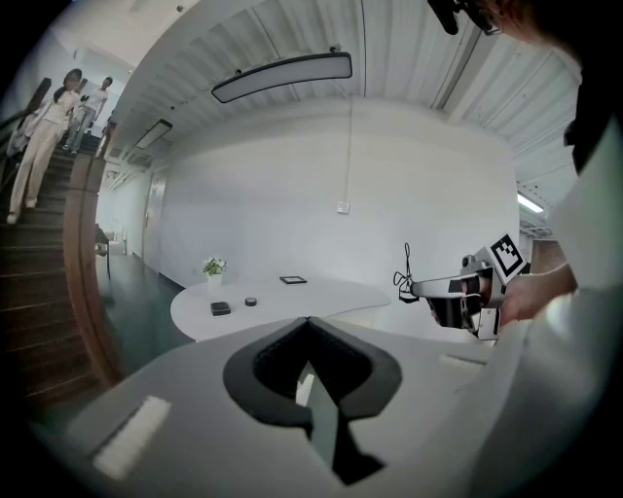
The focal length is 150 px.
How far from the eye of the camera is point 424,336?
101.1 cm

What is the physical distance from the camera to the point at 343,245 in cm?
120.0

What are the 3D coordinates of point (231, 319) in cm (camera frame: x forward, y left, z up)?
(43.9, 26.7, -24.8)

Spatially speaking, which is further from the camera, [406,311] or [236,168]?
[236,168]

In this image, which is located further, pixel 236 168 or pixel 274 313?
pixel 236 168

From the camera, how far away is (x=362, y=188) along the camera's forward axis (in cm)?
114.8

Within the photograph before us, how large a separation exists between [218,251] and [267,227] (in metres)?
0.706

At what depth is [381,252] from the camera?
1124 millimetres

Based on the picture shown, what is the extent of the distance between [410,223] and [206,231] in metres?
2.148

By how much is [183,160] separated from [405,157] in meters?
3.048

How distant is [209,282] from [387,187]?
1.415 meters

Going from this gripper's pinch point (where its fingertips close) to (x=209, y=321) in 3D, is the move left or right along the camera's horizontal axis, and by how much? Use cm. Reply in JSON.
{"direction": "left", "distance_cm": 33.1}

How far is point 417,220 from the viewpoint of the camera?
1.043 m

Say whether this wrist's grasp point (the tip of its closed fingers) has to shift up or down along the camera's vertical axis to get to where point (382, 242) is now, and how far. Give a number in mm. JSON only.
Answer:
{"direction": "up", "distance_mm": 91}

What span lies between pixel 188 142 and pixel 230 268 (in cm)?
232.0

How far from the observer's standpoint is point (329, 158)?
1.208 meters

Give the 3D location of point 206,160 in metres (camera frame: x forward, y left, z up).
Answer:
(1.591, 1.395, 1.179)

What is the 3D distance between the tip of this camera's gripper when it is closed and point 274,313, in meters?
0.497

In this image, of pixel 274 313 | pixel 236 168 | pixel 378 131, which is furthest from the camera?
pixel 236 168

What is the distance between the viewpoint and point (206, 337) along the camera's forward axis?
32.4 cm

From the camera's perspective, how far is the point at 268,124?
1352 millimetres

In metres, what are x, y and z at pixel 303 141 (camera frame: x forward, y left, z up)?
(1.263, 0.061, 1.044)

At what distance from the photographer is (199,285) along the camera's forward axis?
62.4 centimetres

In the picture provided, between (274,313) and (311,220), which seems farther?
(311,220)

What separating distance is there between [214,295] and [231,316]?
189 millimetres

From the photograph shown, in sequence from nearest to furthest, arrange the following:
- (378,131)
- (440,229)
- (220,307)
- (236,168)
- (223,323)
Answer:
1. (223,323)
2. (220,307)
3. (440,229)
4. (378,131)
5. (236,168)

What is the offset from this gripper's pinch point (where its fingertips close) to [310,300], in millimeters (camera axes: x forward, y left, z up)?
(609, 5, -215)
